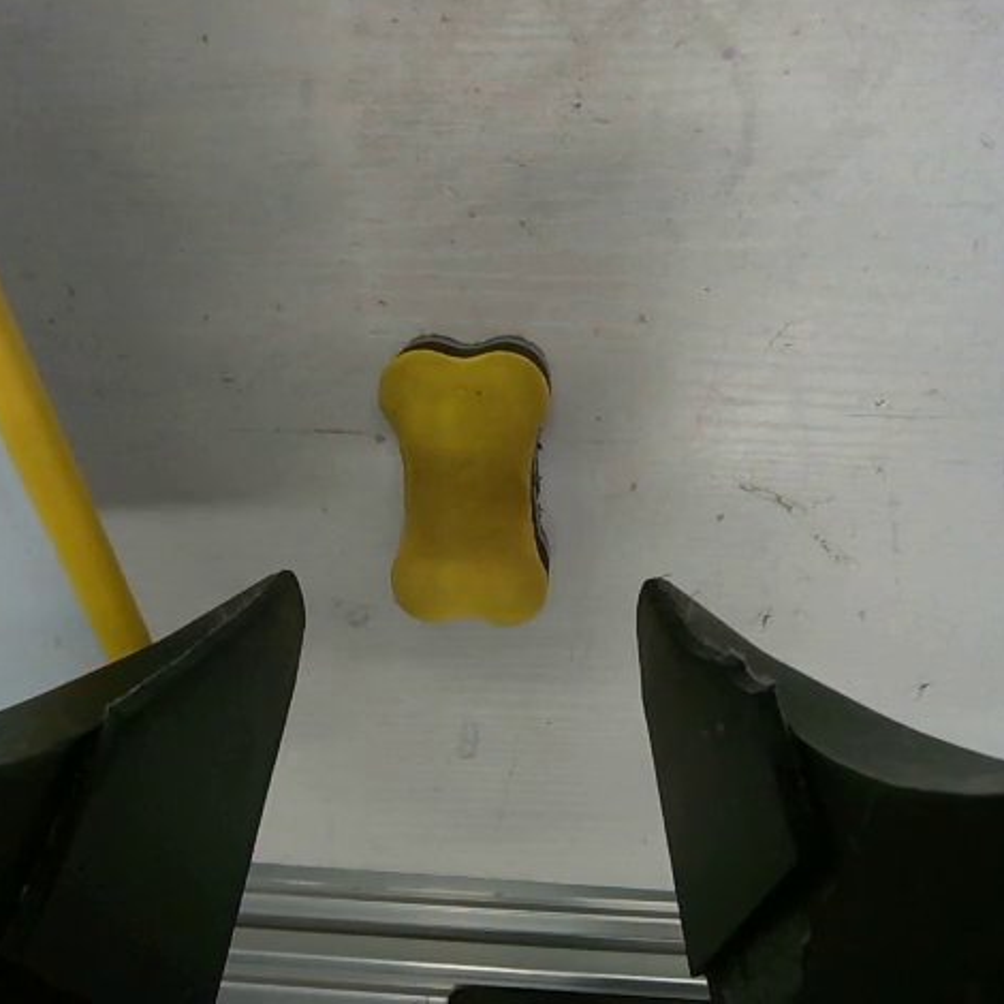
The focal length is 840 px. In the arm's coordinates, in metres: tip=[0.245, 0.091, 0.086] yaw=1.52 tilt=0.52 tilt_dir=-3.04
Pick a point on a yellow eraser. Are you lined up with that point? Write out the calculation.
Yellow eraser: at (466, 406)
Spot straight below the gripper: (498, 485)
Error right in the picture ~ -0.007 m
Error up in the picture ~ 0.020 m
Picture right, in the arm's axes = (cos(yaw), sin(yaw)) = (cos(1.52), sin(1.52)) = (0.051, 0.999)
Picture up, in the arm's axes = (-sin(yaw), cos(yaw)) = (-0.999, 0.051)
Move = error right * picture right + error up * picture up = -0.007 * (0.051, 0.999) + 0.020 * (-0.999, 0.051) = (-0.020, -0.006) m
Goal = tip + move = (0.245, 0.091) + (-0.020, -0.006) = (0.225, 0.085) m
Length of the move = sqrt((-0.020)**2 + (-0.006)**2) = 0.021 m
Lined up (within 0.02 m)? 0.021 >= 0.02, so no
